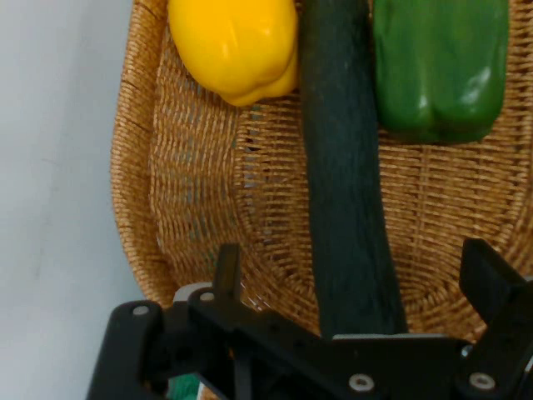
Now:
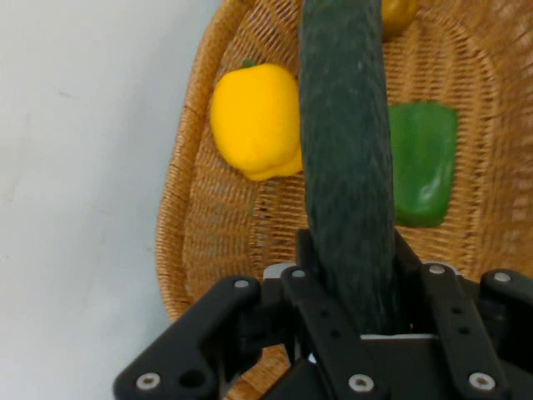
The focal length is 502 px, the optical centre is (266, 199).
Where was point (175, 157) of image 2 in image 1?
[128, 71]
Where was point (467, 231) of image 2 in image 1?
[518, 143]
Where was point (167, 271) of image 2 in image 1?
[131, 222]
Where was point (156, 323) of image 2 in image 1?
[127, 293]
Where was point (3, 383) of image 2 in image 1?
out of view
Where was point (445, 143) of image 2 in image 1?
[495, 18]
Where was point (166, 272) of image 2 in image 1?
[129, 224]
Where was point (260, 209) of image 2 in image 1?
[245, 140]
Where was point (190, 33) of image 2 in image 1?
out of view
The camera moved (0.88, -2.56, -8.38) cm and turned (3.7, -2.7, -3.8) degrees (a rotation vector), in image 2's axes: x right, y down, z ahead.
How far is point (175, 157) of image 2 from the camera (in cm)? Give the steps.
In image 1: (128, 71)
Lens distortion: small
Without the rotation = (128, 71) rotated by (-3.7, 2.7, 3.8) degrees = (162, 98)
Parallax in y = 98 − 157 = -59 px
Pixels from centre = 98 − 199 = -101 px
Depth = (focal length × move down − pixels from centre × move ahead) ÷ parallax = (502 × (-2.56) − (-101) × (-8.38)) ÷ (-59) = (-1285.12 − 846.38) ÷ (-59) = -2131.5 ÷ (-59) = 36.1 cm
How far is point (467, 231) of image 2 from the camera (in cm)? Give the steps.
In image 1: (518, 143)
Lens distortion: small
Without the rotation = (518, 143) rotated by (-3.7, 2.7, 3.8) degrees = (549, 193)
Parallax in x = 549 − 467 = 82 px
Pixels from centre = 549 − 266 = 283 px
Depth = (focal length × move right − pixels from centre × move ahead) ÷ parallax = (502 × 0.88 − 283 × (-8.38)) ÷ 82 = (441.76 − (-2371.54)) ÷ 82 = 2813.3 ÷ 82 = 34.3 cm
